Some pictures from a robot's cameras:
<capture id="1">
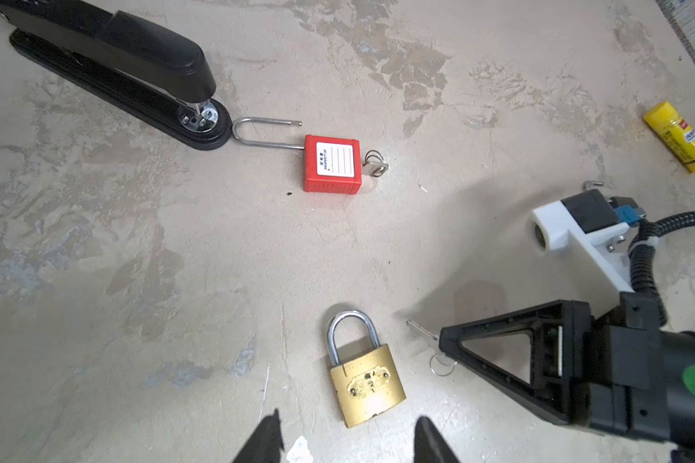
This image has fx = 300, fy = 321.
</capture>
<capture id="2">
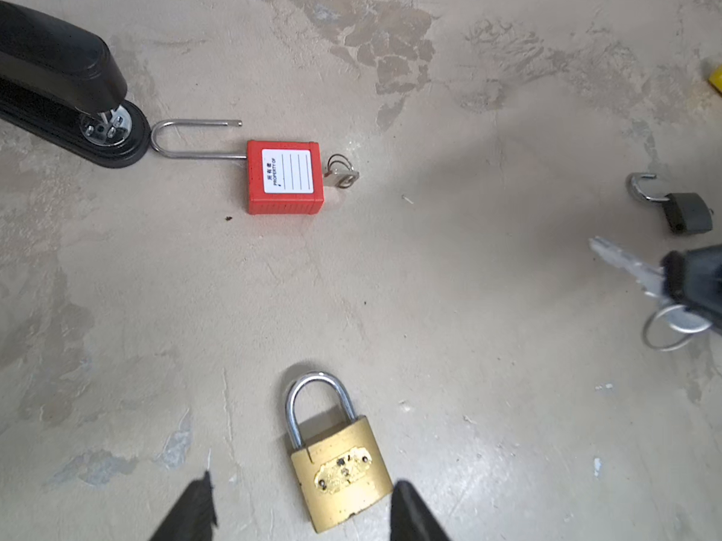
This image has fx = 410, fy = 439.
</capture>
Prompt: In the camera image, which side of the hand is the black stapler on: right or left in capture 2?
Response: Left

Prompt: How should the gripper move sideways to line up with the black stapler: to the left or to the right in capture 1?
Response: Left

